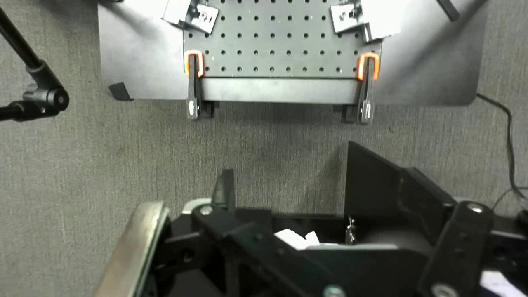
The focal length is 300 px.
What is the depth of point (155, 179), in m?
1.316
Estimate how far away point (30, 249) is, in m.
1.386
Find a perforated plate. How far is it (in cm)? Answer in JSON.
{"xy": [274, 39], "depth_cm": 46.7}
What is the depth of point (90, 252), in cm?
138.5
